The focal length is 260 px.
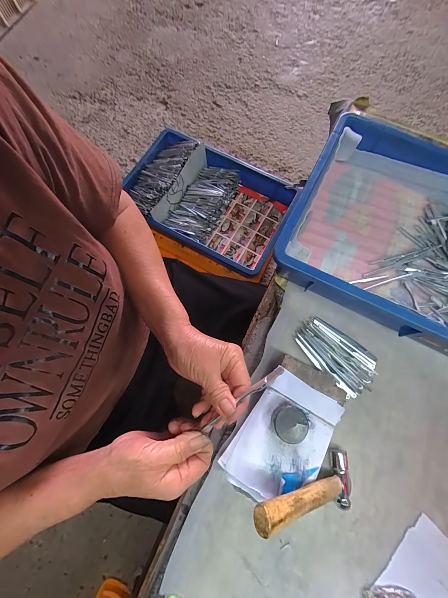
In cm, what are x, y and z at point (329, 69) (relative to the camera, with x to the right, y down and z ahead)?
(47.0, -102.0, 114.9)

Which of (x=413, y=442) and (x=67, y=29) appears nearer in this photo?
(x=413, y=442)

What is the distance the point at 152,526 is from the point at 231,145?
1374 mm

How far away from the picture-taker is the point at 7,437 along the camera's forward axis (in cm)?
20.1

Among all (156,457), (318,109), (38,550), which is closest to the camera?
(156,457)

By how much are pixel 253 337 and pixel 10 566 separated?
942mm

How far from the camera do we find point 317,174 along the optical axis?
0.363m

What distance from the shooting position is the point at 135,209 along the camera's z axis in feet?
1.070

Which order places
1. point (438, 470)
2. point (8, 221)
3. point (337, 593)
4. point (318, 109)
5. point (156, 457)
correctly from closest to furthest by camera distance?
point (8, 221)
point (156, 457)
point (337, 593)
point (438, 470)
point (318, 109)

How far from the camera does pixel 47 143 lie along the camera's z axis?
20.6 centimetres

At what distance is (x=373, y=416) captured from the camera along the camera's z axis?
0.349m

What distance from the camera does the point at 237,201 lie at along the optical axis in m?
0.740

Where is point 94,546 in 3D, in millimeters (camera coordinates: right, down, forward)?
(-361, 692, 721)

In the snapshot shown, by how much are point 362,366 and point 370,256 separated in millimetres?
171

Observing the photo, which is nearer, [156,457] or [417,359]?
[156,457]

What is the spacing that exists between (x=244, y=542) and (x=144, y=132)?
129.3cm

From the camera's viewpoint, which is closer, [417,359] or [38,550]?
[417,359]

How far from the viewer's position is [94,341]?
0.841 feet

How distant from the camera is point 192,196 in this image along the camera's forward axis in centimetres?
69.2

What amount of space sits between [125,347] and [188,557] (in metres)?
0.249

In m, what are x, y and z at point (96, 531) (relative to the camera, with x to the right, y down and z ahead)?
(-0.361, 0.658, 0.729)

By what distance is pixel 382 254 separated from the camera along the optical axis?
16.01 inches

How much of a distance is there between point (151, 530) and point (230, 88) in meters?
1.637
